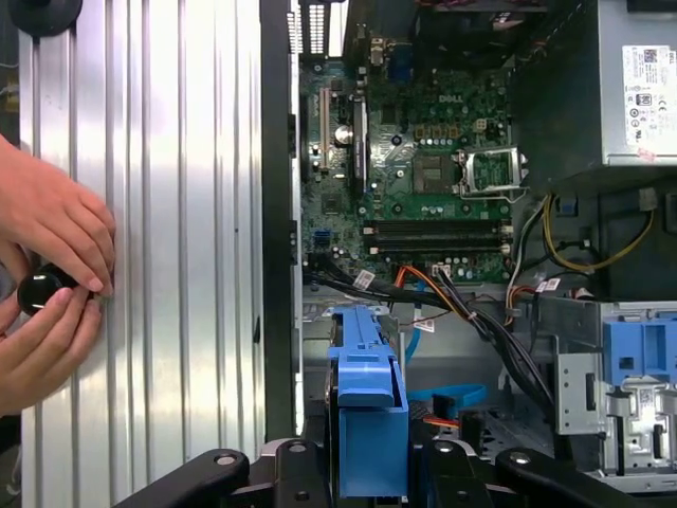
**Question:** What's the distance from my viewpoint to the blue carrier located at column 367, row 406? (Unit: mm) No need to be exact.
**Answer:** 127

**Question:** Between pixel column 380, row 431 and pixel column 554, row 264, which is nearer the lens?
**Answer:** pixel column 380, row 431

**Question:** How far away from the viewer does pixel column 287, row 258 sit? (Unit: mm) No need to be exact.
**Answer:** 292

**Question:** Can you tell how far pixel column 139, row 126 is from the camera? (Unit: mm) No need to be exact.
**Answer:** 461

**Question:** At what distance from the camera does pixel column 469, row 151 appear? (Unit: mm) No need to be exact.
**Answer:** 450

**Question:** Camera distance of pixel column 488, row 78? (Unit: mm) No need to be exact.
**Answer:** 459

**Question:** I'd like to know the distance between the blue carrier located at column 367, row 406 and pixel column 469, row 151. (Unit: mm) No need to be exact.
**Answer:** 384

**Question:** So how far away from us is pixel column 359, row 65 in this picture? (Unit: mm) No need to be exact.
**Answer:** 442

